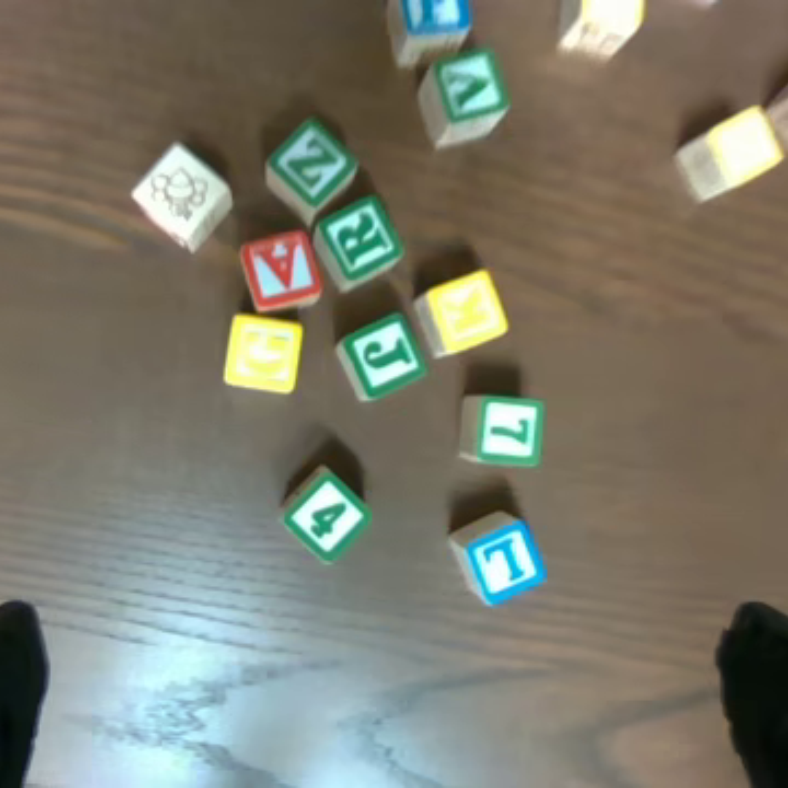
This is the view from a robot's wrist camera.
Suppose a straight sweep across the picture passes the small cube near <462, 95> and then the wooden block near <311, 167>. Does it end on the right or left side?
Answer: left
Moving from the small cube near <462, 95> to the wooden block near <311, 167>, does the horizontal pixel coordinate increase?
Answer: no
